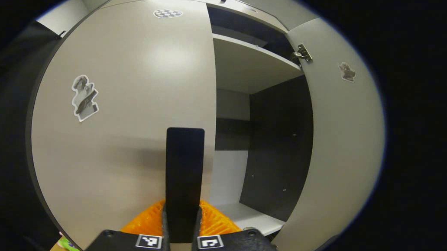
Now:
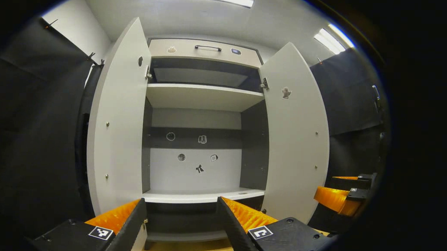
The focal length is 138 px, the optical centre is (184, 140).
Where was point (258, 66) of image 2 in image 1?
[285, 31]
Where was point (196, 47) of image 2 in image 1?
out of view
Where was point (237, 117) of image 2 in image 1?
[244, 102]
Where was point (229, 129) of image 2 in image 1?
[232, 118]
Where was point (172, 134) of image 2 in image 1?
hidden
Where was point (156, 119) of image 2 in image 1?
hidden
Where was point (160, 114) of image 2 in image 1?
hidden
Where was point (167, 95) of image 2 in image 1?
hidden
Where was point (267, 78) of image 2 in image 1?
[305, 46]
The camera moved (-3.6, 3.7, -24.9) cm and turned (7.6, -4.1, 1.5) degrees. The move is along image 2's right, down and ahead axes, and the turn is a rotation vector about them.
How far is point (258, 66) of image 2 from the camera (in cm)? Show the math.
Same point in image 1: (285, 31)
Lens distortion: too large to triangulate
Depth by eye ≈ 44.0 cm
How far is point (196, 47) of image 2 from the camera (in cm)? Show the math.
Same point in image 1: out of view, so can't triangulate
Depth by eye ≈ 42.4 cm
